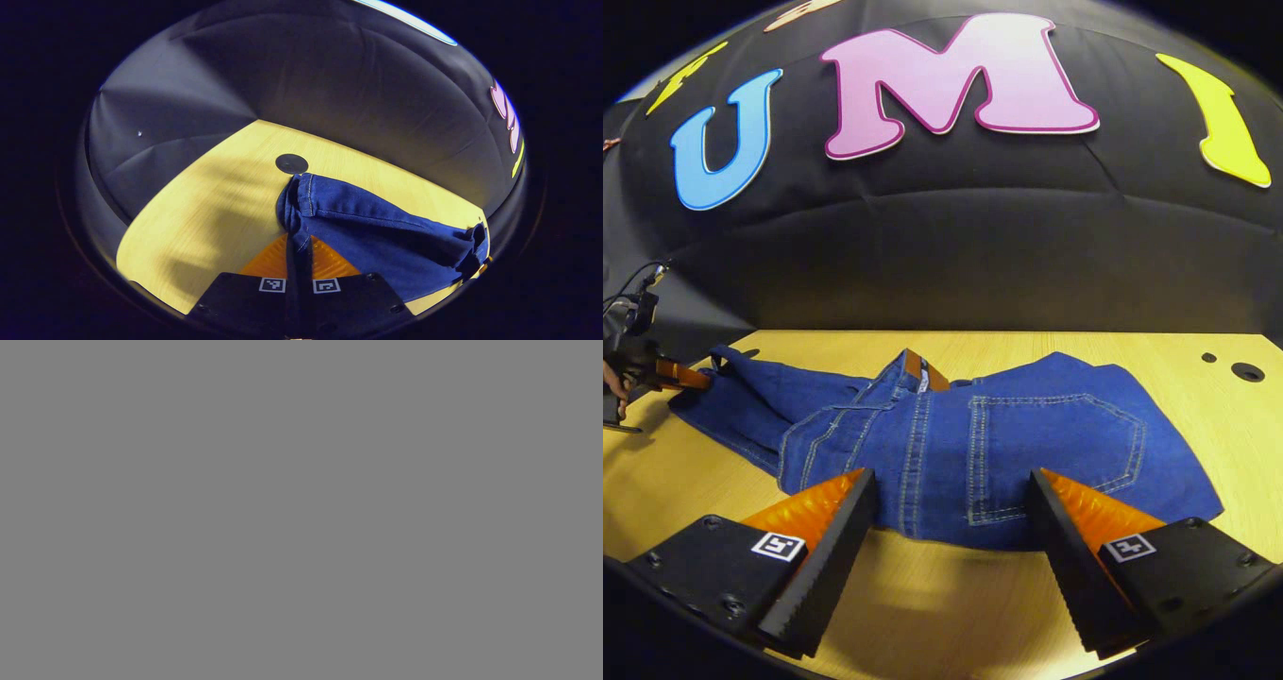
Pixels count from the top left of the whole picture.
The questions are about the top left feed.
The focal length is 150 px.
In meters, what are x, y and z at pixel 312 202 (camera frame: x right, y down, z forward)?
(0.015, 0.042, 0.181)

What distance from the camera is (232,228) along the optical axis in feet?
0.486

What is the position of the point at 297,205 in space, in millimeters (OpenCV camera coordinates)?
(-4, 46, 181)

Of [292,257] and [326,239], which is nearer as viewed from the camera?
[292,257]

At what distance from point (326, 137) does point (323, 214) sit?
8.43 inches

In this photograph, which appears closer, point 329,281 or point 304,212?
point 329,281

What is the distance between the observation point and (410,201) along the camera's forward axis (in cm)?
23.9

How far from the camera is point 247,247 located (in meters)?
0.137

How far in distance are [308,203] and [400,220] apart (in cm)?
13.6

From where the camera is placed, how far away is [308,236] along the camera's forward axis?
14.4cm

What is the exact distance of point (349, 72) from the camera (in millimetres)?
176

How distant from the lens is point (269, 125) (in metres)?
0.332

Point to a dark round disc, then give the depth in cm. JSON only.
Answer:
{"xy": [292, 163], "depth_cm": 25.2}

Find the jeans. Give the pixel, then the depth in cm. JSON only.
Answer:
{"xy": [377, 232], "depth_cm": 16.7}

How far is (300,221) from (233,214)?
0.081m

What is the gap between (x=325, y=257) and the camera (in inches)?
3.96

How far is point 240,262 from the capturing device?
4.77 inches

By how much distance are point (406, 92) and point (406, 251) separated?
0.884ft

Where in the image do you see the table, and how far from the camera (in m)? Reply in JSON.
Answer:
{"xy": [207, 213], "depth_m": 0.152}

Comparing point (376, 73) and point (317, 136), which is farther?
point (317, 136)
